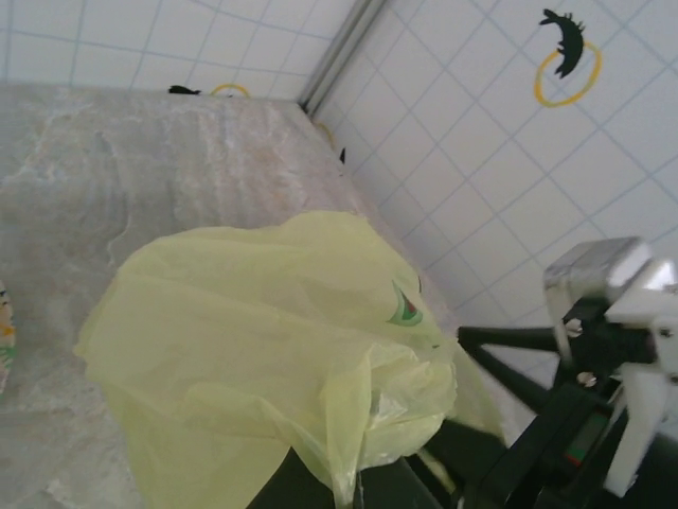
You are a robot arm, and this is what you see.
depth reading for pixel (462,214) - 0.64 metres
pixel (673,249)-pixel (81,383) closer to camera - pixel (81,383)
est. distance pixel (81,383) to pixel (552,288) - 0.31 metres
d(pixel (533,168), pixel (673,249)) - 0.19 metres
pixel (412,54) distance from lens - 0.63 metres
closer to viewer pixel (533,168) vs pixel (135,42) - pixel (135,42)
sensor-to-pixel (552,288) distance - 0.15 metres
